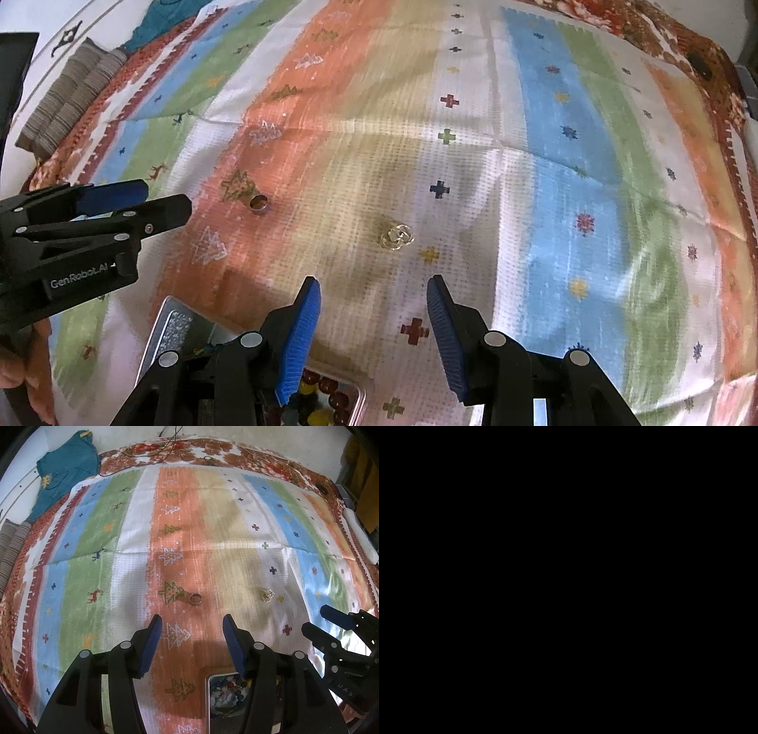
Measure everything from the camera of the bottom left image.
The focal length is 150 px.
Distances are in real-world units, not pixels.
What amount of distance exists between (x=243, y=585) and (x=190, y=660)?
0.148 metres

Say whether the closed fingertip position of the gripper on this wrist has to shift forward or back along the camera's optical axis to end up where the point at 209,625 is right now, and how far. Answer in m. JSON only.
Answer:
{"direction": "forward", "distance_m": 0.079}

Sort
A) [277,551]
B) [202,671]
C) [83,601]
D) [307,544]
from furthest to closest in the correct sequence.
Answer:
[307,544]
[277,551]
[83,601]
[202,671]

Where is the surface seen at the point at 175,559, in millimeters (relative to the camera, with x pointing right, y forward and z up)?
(-29, 251, 40)

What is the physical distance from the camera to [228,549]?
0.264 metres

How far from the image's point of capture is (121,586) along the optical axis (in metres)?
0.221

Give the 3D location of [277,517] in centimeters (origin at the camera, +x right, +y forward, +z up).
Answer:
(24.0, 32.6, 18.2)

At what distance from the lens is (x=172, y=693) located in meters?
0.157

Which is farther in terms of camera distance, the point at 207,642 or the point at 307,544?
the point at 307,544

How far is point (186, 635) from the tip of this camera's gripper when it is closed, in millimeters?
80

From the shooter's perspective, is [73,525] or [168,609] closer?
[168,609]

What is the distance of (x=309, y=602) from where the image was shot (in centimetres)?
22.9

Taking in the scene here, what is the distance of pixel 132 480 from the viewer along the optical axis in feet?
1.184

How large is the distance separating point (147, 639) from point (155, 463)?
2.086 ft

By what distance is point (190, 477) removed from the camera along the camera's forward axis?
0.377 m

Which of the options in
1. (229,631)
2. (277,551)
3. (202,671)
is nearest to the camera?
(229,631)

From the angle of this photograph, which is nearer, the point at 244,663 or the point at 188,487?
the point at 244,663

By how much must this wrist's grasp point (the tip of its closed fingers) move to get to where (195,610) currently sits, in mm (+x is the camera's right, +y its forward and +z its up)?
(5, 87, -8)

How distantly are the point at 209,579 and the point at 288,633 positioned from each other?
0.565ft

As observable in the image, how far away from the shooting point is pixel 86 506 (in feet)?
1.034

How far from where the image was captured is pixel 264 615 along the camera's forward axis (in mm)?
217

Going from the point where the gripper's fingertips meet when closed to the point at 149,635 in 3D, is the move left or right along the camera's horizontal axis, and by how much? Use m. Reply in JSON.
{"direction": "left", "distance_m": 0.028}

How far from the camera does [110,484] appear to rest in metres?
0.362

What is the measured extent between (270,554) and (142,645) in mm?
282

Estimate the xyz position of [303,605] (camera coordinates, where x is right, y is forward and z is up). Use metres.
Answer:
(0.216, 0.219, -0.044)

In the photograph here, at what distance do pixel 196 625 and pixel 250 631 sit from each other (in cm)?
8.7

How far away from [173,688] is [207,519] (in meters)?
0.318
